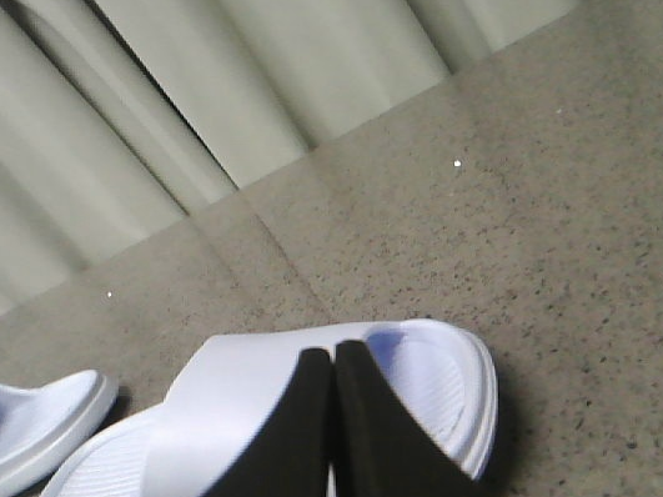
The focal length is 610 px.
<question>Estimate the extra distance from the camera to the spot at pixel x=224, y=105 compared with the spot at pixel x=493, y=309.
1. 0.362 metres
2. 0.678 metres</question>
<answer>1.</answer>
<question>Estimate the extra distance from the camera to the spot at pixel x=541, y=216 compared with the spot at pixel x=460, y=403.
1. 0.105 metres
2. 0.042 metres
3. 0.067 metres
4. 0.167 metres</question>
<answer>1.</answer>
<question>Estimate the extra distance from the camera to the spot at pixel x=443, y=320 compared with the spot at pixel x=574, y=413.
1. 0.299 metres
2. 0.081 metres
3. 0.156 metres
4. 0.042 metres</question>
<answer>2.</answer>
